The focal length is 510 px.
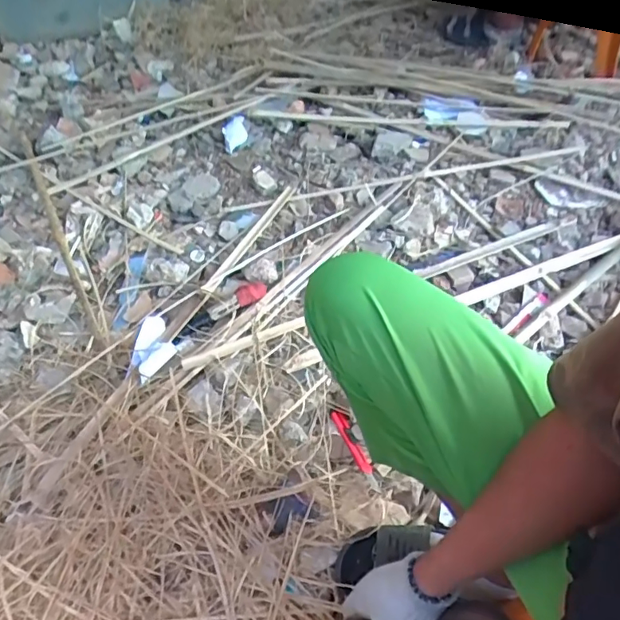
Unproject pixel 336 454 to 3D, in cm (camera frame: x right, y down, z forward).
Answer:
(4.5, 24.6, 87.2)

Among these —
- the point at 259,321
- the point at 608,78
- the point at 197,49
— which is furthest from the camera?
the point at 197,49

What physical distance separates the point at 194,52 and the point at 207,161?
0.78 meters

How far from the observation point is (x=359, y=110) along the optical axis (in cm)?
150.5

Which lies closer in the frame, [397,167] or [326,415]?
[326,415]

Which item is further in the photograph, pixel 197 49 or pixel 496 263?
pixel 197 49

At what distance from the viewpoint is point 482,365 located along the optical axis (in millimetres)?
506

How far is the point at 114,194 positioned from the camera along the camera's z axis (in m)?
1.38

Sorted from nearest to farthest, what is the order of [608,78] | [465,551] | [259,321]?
[465,551] → [259,321] → [608,78]

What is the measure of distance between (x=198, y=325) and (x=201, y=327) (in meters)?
0.01

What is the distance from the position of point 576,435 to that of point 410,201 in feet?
2.74

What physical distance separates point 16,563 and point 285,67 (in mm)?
1585

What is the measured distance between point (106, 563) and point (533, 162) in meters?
1.21

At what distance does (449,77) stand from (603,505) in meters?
1.40

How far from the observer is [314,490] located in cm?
82.1

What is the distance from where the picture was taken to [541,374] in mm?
521

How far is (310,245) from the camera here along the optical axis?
44.90 inches

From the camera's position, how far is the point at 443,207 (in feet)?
3.83

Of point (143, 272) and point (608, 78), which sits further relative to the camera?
point (608, 78)

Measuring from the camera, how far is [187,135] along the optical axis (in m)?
1.57

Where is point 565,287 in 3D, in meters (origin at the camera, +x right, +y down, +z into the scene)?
(0.510, -0.045, 1.025)

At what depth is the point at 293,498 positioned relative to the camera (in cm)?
79.5

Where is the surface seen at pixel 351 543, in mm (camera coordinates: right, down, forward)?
(60, 341, 751)
